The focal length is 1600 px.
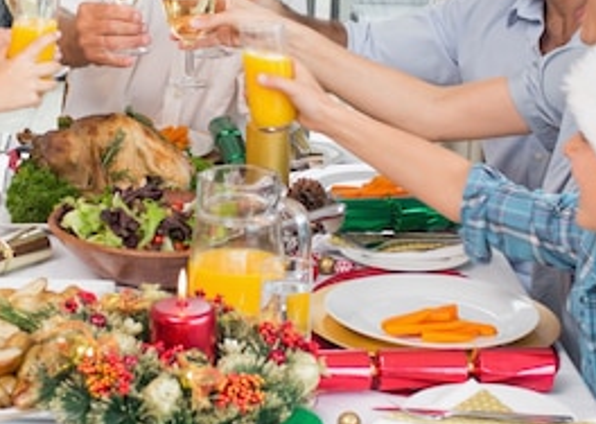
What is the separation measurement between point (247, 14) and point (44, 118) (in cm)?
273

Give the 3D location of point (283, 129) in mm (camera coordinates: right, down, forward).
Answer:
(-21, -121, 2358)

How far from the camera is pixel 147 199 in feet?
7.16

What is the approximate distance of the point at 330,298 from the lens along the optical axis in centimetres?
213

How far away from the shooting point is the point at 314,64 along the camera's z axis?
273 cm

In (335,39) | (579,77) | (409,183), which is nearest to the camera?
(579,77)

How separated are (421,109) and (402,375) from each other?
3.09ft

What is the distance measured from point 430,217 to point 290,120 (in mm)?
305

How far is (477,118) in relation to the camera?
8.81ft

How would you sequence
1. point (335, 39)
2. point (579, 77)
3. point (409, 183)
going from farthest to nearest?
point (335, 39) → point (409, 183) → point (579, 77)

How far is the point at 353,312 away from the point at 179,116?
1.33 meters

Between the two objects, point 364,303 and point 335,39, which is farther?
point 335,39

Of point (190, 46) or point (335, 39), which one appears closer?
point (190, 46)

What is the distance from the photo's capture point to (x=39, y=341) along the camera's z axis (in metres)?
1.70

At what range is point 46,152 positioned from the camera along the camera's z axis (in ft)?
7.81

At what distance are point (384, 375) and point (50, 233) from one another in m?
0.66

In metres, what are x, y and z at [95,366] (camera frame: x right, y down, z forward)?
(-0.20, 0.15, 1.58)

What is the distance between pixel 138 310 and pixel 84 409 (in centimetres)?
23

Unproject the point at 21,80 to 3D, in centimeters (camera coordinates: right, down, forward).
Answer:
(-37, -18, 214)

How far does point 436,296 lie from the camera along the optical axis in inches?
85.3

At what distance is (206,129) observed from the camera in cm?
331

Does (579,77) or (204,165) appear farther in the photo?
(204,165)

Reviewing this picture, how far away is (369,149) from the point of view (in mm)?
2333
